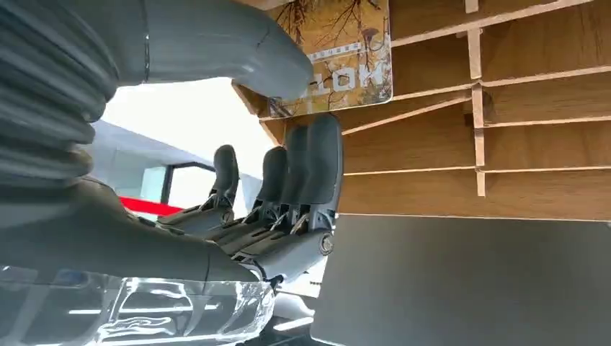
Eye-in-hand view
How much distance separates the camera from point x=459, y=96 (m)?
0.121
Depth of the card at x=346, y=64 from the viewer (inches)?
4.6
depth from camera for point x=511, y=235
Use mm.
230
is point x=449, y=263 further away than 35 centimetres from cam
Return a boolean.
False
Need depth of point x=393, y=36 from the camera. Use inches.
4.3
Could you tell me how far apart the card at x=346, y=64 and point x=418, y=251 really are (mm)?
188
